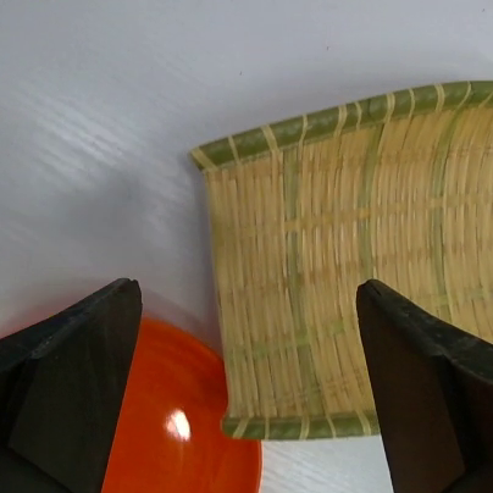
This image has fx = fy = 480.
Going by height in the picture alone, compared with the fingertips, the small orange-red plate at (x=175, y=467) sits lower.
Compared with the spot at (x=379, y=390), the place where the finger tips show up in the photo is higher.
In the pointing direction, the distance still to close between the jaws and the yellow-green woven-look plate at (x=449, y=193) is 9.2cm.
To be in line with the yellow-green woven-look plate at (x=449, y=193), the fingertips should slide 10.2cm right.
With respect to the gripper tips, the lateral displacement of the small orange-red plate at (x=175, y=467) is 3.7cm left.
